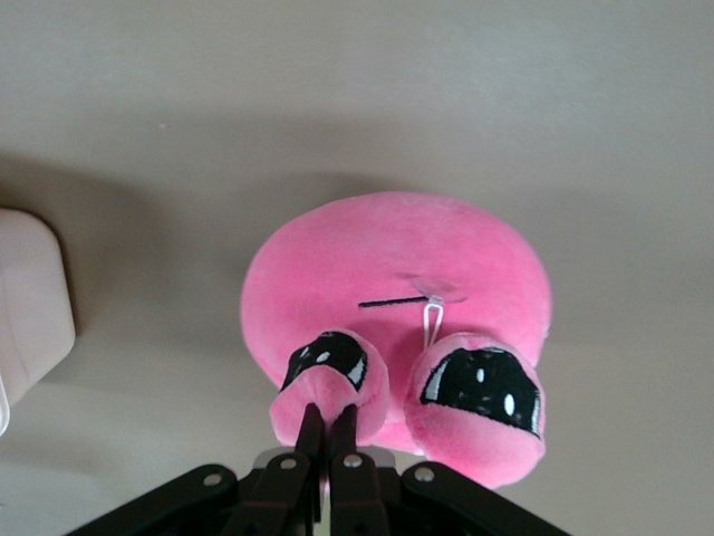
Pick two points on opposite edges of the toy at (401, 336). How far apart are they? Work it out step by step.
True size ≈ 16.8 cm
Edges: (243, 329), (542, 344)
Size in the image = √((542 - 243)² + (344 - 329)²) = 299 px
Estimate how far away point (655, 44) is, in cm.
36.0
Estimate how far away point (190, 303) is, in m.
0.510
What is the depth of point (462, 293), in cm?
21.9
